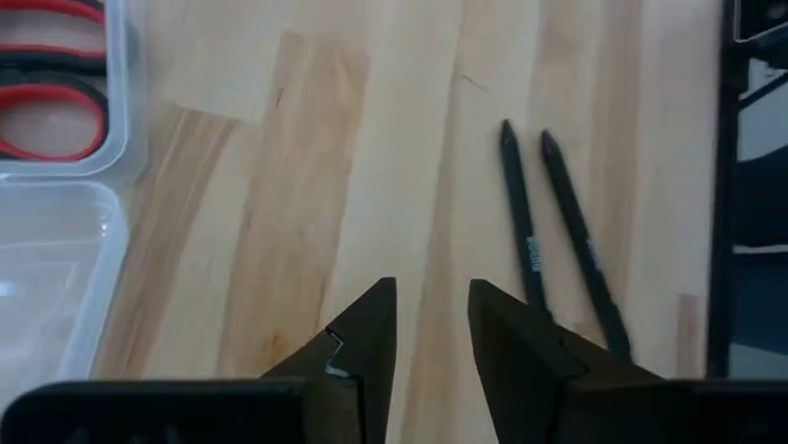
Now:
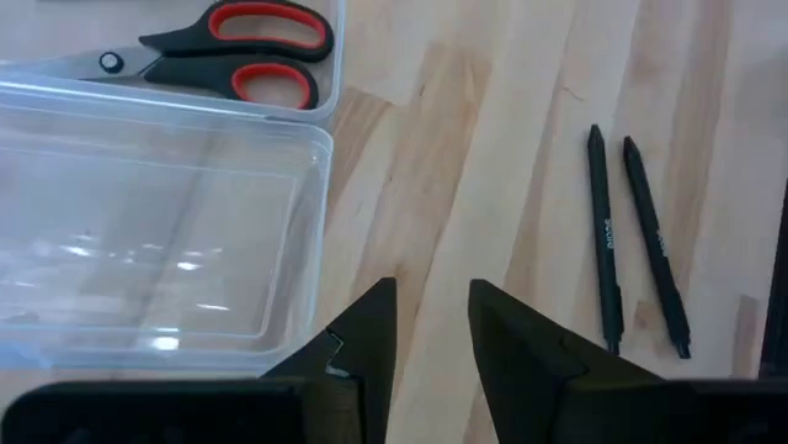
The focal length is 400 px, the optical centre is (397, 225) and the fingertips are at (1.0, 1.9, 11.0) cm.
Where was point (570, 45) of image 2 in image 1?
[466, 22]
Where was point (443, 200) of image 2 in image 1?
[325, 243]
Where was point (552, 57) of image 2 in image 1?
[445, 39]
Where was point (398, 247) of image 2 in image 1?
[269, 317]
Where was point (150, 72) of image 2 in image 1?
out of view
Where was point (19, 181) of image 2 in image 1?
out of view
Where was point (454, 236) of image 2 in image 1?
[344, 286]
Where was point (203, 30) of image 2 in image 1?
out of view
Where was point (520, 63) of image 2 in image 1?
[405, 50]
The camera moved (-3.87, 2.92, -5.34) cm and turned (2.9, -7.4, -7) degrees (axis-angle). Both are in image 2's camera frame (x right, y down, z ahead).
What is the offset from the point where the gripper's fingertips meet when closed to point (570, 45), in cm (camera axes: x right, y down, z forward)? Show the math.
Match in image 1: (466, 22)
Lens distortion: small
With the camera's turn undone = (466, 22) rotated by (-2.9, 7.4, 7) degrees = (542, 53)
Shift in x = 542 - 570 = -28 px
Pixels from centre = 542 - 397 = 145 px
Depth = (focal length * move right - pixels from centre * move ahead) / shift = (400 * (-3.87) - 145 * (-5.34)) / (-28) = (-1548 - (-774.3)) / (-28) = -773.7 / (-28) = 27.6 cm
Right of the camera: about 12.1 cm
Down from the camera: about -12.6 cm
Offset = (right, down, depth) - fingertips = (12.1, -12.6, 27.6) - (1.0, 1.9, 11.0) = (11.1, -14.5, 16.6) cm
If I closed now, would that point be between the fingertips? no
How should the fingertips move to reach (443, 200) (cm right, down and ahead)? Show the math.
Match in image 1: (325, 243)
Lens distortion: small
With the camera's turn undone = (325, 243) rotated by (-2.9, 7.4, 7) degrees = (374, 257)
Shift in x = 374 - 443 = -69 px
Pixels from centre = 374 - 397 = -23 px
Depth = (focal length * move right - pixels from centre * move ahead) / shift = (400 * (-3.87) - (-23) * (-5.34)) / (-69) = (-1548 - 122.82) / (-69) = -1670.82 / (-69) = 24.2 cm
Right of the camera = (x - centre x) * depth / focal length = (443 - 397) * 24.2 / 400 = 2.8 cm
Down from the camera = (y - centre y) * depth / focal length = (200 - 225) * 24.2 / 400 = -1.5 cm
Offset = (right, down, depth) - fingertips = (2.8, -1.5, 24.2) - (1.0, 1.9, 11.0) = (1.8, -3.4, 13.2) cm
If I closed now, would that point be between the fingertips? no
